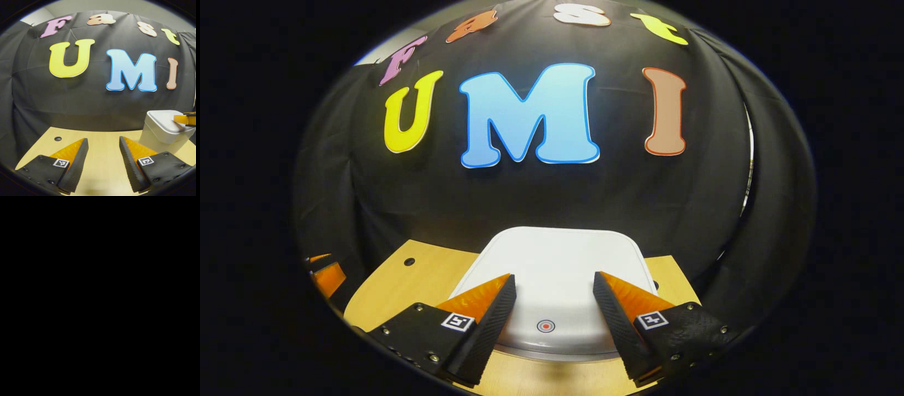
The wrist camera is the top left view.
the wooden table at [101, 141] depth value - 0.532 m
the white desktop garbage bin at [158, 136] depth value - 0.229 m
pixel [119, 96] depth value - 0.570 m
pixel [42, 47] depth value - 0.516 m
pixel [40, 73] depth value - 0.565 m
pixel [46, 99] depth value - 0.611 m
